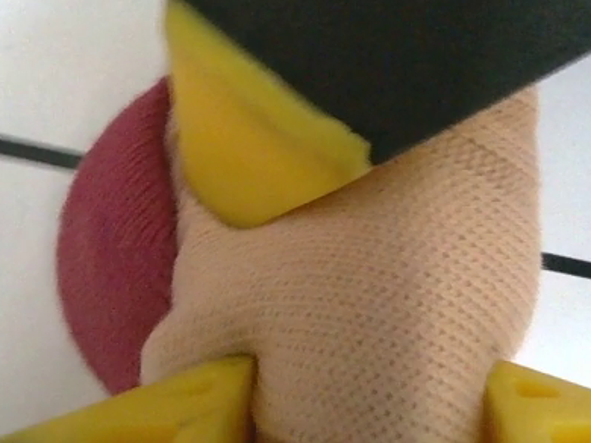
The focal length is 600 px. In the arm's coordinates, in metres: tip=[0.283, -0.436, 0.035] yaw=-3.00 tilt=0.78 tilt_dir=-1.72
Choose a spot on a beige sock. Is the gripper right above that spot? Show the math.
Beige sock: at (378, 302)
Spot straight below the gripper: (359, 388)
Gap right in the image ≈ -0.003 m
Gap up in the image ≈ 0.012 m
Image right, in the arm's axes = (cos(yaw), sin(yaw)) = (cos(-3.00), sin(-3.00)) = (-0.990, -0.141)
Image up, in the arm's axes = (-sin(yaw), cos(yaw)) = (0.141, -0.990)
Move = gap right × image right + gap up × image up = -0.003 × (-0.990, -0.141) + 0.012 × (0.141, -0.990) = (0.005, -0.011) m
Target = tip + move = (0.283, -0.436) + (0.005, -0.011) = (0.288, -0.447) m
Length of the move = √(0.005² + (-0.011)²) = 0.012 m
Lined up (within 0.02 m)? 0.012 < 0.02, so yes
